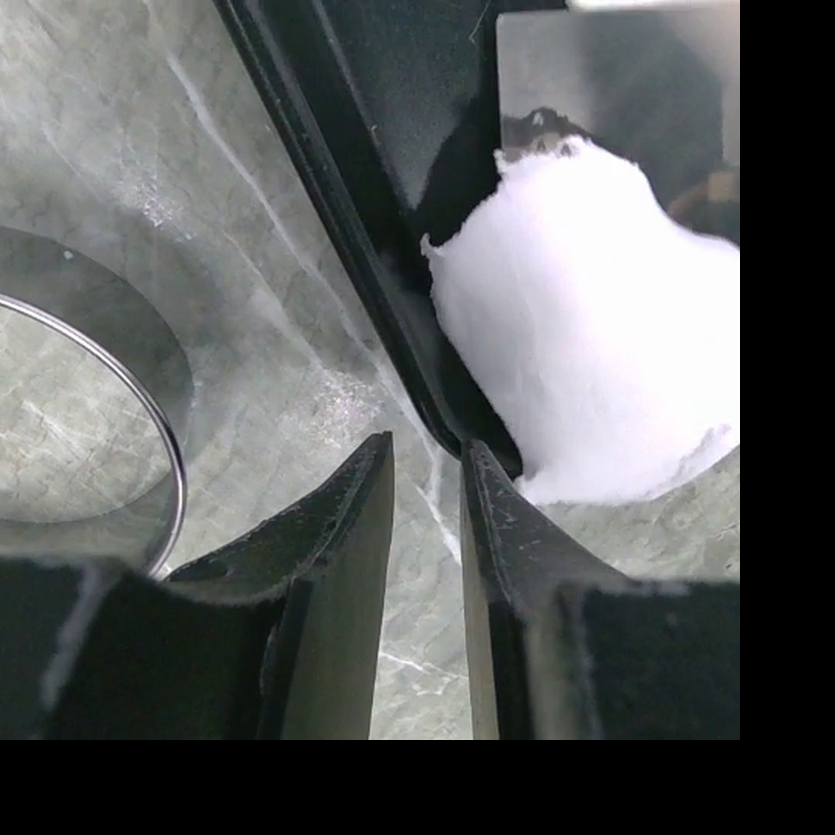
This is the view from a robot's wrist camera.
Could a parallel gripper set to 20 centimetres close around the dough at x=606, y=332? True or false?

True.

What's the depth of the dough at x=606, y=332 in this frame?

Roughly 13.2 centimetres.

